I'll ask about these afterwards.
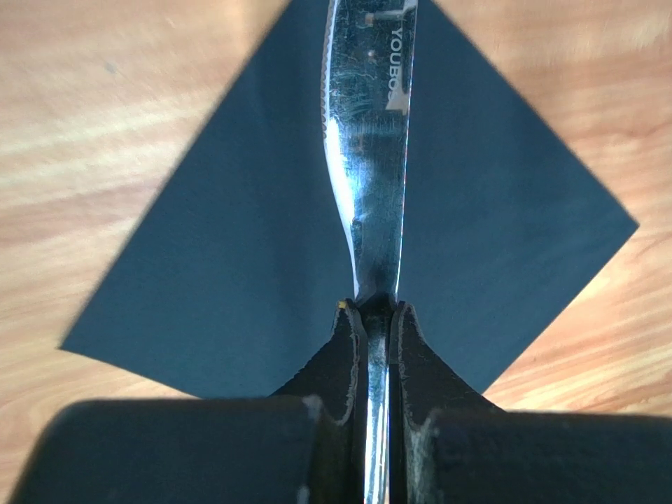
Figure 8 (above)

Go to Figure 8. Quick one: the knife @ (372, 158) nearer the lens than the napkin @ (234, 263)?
Yes.
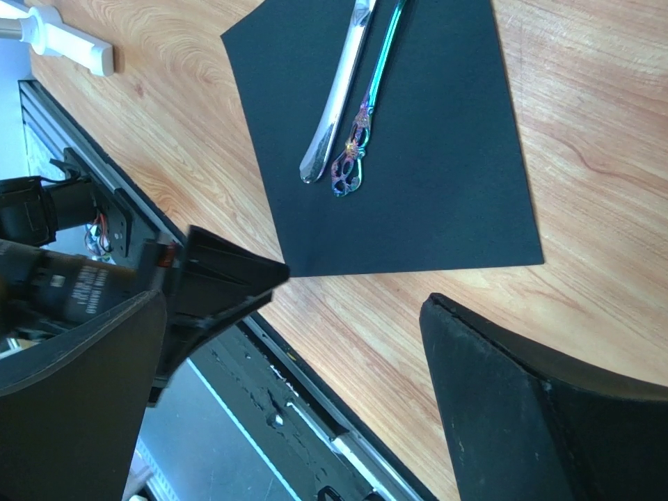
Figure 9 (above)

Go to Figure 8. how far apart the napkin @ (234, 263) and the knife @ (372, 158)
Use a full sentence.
The distance from the napkin @ (234, 263) to the knife @ (372, 158) is 3.8 inches.
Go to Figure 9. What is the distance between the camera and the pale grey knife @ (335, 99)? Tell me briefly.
The depth of the pale grey knife @ (335, 99) is 11.2 inches.
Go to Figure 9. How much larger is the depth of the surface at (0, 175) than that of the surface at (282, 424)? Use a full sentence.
Subtracting the depth of the surface at (282, 424) from that of the surface at (0, 175) gives 13.6 inches.
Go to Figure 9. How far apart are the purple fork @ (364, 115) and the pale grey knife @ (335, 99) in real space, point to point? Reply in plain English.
Straight-line distance, the purple fork @ (364, 115) to the pale grey knife @ (335, 99): 0.9 inches.
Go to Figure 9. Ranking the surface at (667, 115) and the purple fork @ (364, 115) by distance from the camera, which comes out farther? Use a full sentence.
Looking at the surface at (667, 115) and the purple fork @ (364, 115), the one further back is the purple fork @ (364, 115).
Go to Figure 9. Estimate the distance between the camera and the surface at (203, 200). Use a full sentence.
Along the camera's viewing axis, the surface at (203, 200) is 17.0 inches out.
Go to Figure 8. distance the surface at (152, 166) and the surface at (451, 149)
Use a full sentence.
Measured in 3D, the distance from the surface at (152, 166) to the surface at (451, 149) is 4.7 inches.
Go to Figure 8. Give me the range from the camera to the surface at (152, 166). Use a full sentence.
Seen from the camera, the surface at (152, 166) lies at a depth of 7.0 inches.
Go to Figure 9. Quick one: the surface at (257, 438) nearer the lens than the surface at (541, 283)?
No.
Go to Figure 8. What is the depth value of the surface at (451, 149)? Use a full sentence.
From the lens, the surface at (451, 149) is about 7.5 inches away.
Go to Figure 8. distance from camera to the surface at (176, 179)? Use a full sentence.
From the lens, the surface at (176, 179) is about 7.1 inches away.
